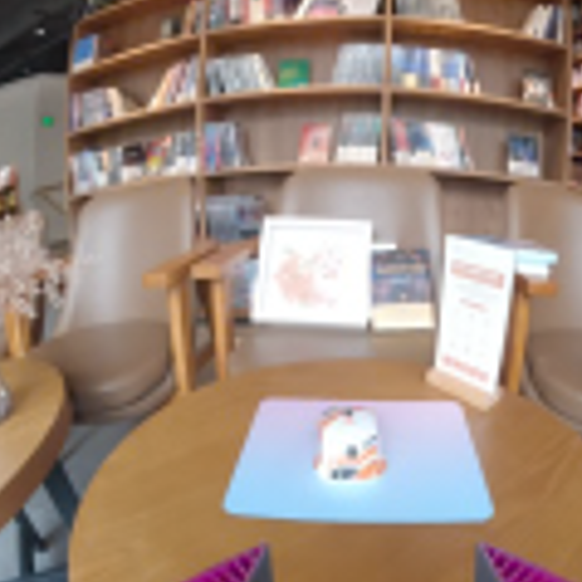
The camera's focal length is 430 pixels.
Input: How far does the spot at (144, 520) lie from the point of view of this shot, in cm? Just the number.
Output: 36.0
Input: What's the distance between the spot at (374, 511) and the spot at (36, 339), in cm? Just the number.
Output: 129.4
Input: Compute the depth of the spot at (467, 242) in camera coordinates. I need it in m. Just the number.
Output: 0.504
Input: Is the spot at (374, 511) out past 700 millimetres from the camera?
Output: Nope
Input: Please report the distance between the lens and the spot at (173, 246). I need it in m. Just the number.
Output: 1.228
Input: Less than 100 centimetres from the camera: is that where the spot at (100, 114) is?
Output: Nope
